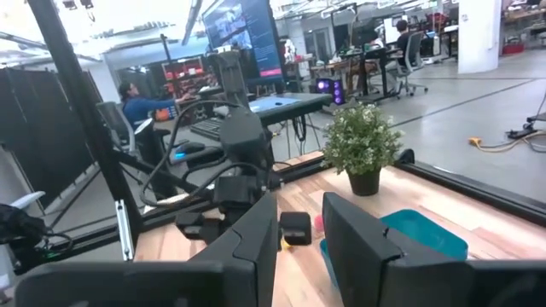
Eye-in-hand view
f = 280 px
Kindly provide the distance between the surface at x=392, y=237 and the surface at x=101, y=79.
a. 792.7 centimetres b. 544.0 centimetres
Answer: b.
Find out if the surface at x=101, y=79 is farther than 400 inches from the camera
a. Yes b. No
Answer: b.
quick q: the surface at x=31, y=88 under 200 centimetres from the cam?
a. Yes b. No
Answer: b.
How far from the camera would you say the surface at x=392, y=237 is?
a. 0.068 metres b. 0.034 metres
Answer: a.
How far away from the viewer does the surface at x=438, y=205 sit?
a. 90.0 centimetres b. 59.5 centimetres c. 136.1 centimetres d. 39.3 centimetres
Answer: b.
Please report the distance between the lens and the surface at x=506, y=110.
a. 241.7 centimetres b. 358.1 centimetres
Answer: b.
